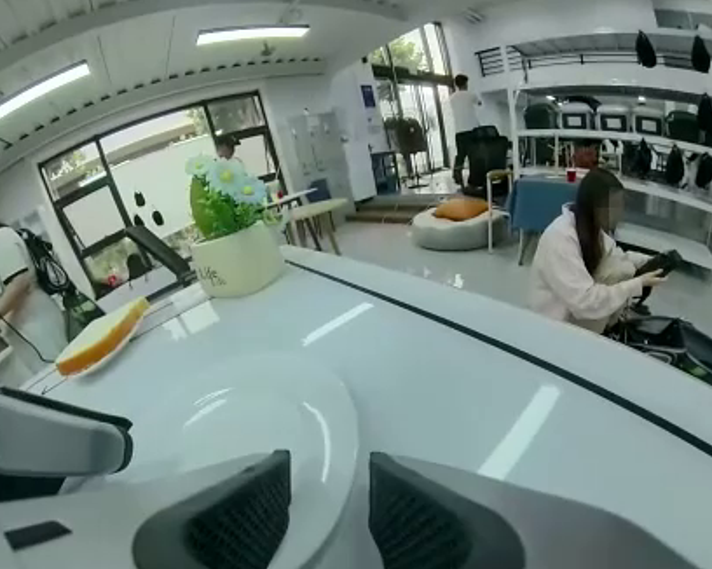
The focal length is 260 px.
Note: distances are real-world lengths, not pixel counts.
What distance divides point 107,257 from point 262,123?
10.705ft

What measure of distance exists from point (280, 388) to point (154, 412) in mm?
101

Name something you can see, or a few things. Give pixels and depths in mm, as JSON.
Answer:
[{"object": "plate", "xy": [225, 431], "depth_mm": 129}]

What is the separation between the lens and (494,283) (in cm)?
181.3

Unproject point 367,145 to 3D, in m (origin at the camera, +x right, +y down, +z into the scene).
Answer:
(0.238, -2.565, 4.701)

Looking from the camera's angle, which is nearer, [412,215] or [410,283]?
[410,283]

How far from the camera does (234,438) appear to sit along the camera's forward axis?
0.405 feet

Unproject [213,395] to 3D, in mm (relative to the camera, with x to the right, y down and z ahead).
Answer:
(-99, 76, 156)

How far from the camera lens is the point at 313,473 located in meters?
0.10

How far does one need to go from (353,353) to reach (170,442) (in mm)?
137

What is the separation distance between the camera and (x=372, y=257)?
2791 mm

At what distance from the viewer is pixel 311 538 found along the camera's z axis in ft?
0.24

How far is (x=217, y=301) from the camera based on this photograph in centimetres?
32.5

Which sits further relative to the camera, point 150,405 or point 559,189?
point 559,189

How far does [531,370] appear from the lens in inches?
5.28

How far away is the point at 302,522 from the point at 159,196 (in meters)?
4.60

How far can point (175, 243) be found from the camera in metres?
3.56

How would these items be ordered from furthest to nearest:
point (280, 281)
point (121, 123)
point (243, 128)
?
point (243, 128)
point (121, 123)
point (280, 281)
